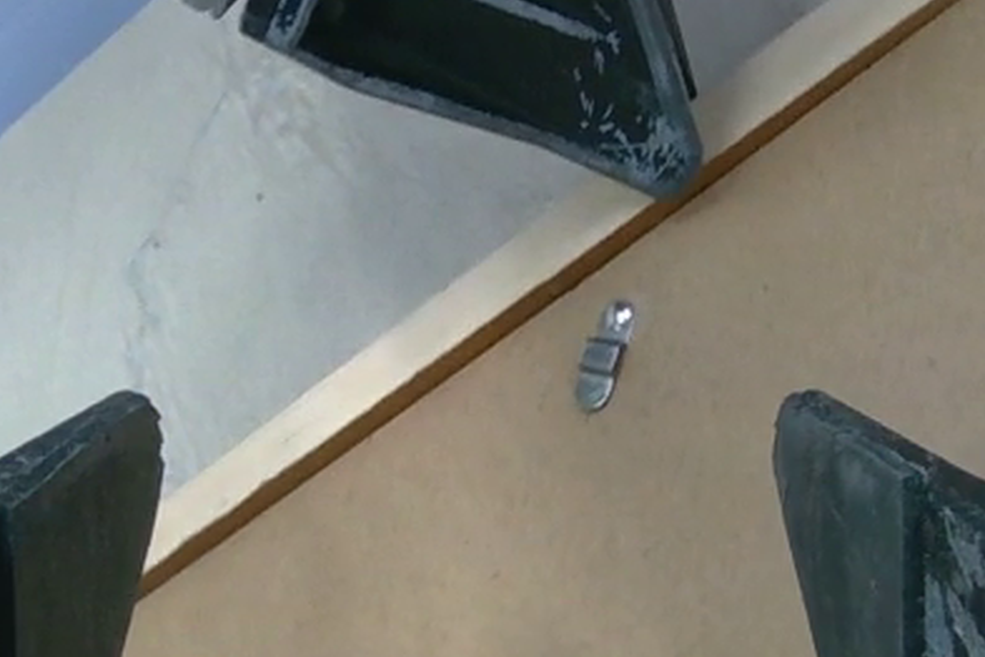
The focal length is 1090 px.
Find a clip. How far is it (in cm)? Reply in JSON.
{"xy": [607, 354], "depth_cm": 22.0}
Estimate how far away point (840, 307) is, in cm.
19.8
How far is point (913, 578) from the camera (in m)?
0.104
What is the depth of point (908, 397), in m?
0.186
